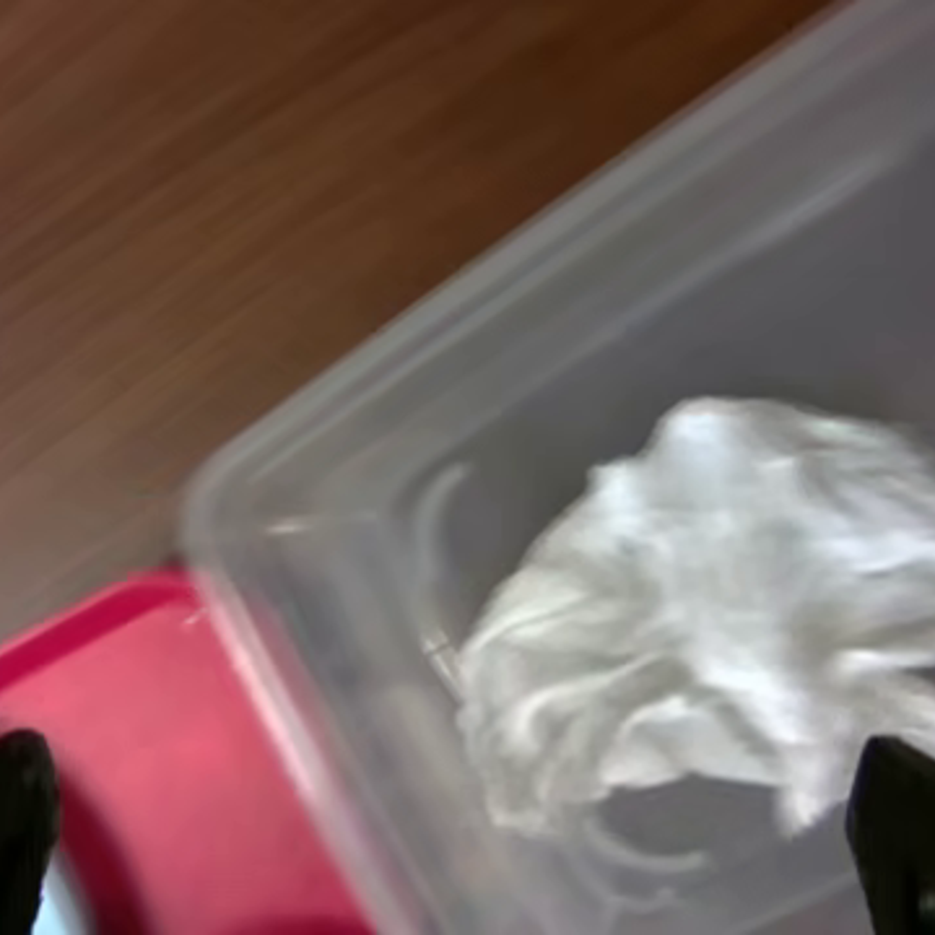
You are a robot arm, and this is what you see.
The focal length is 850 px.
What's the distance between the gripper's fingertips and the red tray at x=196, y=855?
25.3 cm.
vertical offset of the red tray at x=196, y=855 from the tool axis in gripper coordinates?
18.4 cm down.
